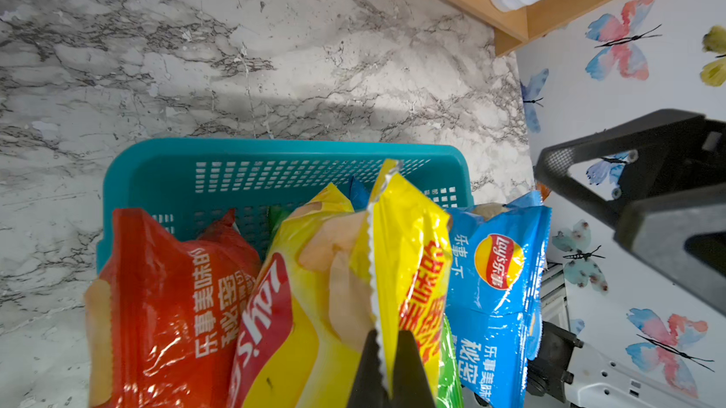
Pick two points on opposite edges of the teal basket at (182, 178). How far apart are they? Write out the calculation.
Real size ≈ 34.7 cm
Edge pixels: (103, 207), (467, 170)
Apparent size = √((467 − 103)² + (207 − 170)²) = 366 px
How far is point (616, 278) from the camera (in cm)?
61.6
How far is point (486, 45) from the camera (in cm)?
61.8
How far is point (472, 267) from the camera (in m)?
0.237
